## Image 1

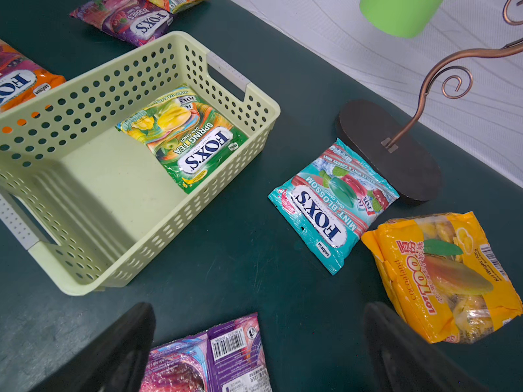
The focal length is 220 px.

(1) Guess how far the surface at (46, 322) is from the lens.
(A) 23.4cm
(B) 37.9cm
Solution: A
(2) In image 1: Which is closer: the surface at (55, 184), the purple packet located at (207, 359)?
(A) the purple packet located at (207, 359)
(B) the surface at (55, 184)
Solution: A
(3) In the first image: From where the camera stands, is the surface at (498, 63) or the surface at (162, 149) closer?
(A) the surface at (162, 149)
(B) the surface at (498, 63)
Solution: A
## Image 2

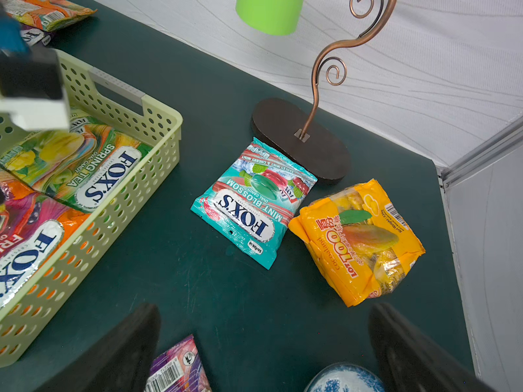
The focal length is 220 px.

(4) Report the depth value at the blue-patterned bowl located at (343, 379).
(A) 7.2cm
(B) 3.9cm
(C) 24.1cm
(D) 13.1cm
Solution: C
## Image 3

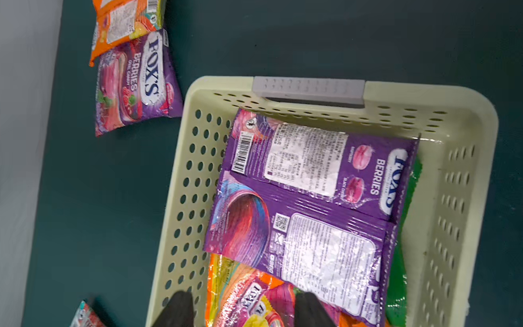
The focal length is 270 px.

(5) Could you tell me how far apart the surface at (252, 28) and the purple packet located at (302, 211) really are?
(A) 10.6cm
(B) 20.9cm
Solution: B
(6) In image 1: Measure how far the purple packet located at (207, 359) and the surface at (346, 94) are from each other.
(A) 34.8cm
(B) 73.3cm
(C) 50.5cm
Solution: C
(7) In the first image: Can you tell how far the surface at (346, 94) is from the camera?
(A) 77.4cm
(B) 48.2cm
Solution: B
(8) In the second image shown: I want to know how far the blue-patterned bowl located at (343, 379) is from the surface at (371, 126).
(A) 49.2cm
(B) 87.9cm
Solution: A
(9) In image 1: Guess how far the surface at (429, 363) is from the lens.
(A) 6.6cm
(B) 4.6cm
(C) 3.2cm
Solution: A
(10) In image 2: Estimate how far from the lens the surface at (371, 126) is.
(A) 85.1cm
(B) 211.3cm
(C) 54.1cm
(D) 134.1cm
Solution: C
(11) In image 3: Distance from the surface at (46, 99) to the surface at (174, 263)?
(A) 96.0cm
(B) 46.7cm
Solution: B
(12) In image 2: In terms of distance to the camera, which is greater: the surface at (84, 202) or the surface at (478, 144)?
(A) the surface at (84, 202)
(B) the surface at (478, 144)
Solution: B
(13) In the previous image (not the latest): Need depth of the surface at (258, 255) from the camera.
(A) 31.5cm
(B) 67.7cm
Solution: A
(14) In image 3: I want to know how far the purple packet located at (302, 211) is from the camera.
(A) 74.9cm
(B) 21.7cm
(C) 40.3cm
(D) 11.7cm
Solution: B
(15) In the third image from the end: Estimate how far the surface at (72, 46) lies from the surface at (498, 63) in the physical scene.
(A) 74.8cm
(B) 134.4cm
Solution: A
